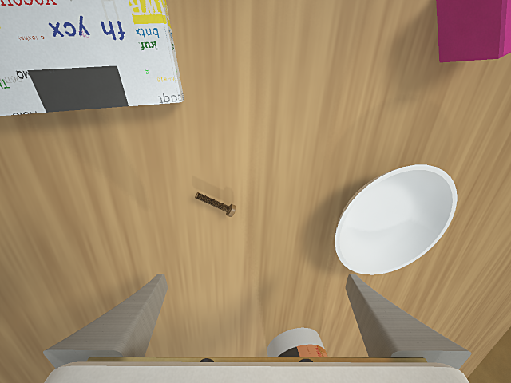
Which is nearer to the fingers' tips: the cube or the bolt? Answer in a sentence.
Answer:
Relative to the fingertips, the closer of the cube and the bolt is the bolt.
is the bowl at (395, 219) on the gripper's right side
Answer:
Yes.
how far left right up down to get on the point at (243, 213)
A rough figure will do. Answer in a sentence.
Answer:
Centering the claw on the point at (243, 213) means moving it 1 cm left and 2 cm up.
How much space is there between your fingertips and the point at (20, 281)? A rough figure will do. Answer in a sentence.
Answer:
The separation between the fingertips and the point at (20, 281) measures 14 cm.
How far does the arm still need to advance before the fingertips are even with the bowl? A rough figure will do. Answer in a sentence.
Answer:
In the gripper's forward direction, the gap from the tips to the bowl measures 5 cm.
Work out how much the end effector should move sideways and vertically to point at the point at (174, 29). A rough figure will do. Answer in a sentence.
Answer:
The sideways and vertical offset from the gripper's axis to the point at (174, 29) is 4 cm left and 12 cm up.
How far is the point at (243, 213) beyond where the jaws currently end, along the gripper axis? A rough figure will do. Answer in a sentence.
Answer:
Along the gripper's pointing direction, the point at (243, 213) lies ahead of the fingertips by 3 cm.
